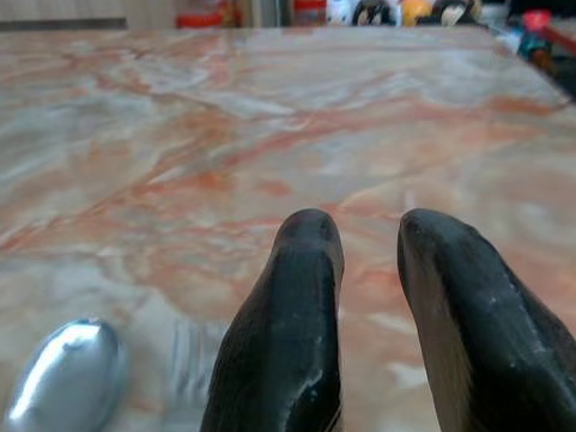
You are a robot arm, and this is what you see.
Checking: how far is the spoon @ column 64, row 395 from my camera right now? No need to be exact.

0.17 meters

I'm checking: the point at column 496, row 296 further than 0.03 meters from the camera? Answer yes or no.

yes

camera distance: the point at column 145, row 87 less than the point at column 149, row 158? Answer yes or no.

no

